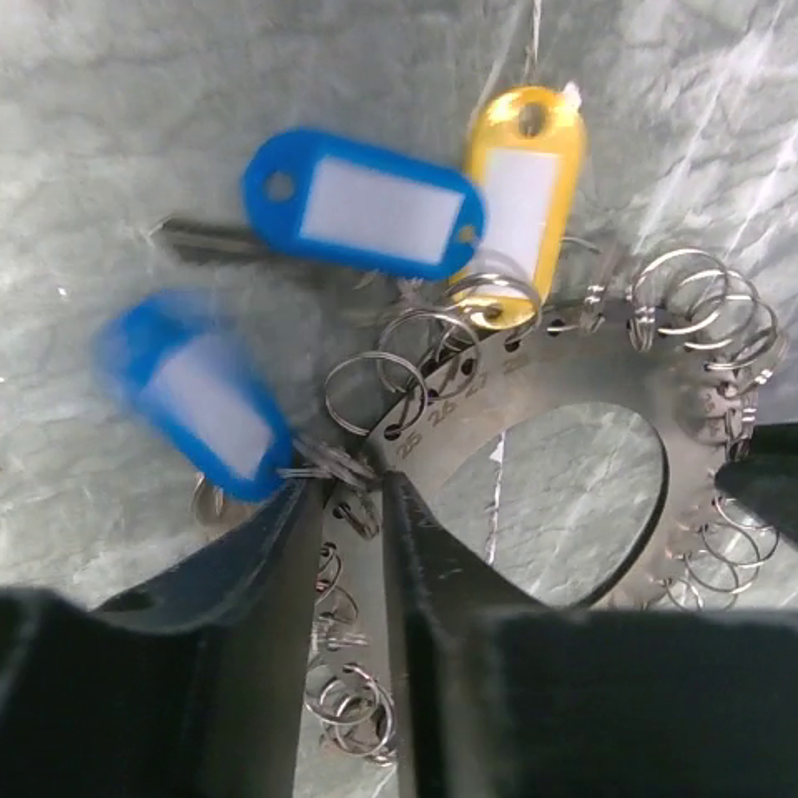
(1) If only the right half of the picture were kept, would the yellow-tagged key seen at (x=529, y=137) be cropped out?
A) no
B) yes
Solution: A) no
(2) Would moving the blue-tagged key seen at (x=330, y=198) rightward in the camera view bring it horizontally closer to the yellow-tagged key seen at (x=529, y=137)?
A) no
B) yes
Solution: B) yes
